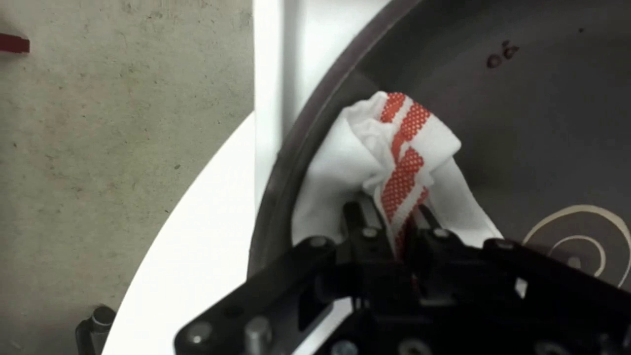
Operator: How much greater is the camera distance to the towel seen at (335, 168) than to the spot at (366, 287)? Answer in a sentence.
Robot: The towel seen at (335, 168) is farther from the camera than the spot at (366, 287) by 5.9 cm.
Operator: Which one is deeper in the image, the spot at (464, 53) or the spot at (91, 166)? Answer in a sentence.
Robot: As for the spot at (91, 166) and the spot at (464, 53), the farther away is the spot at (91, 166).
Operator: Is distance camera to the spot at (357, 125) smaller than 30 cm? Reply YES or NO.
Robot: YES
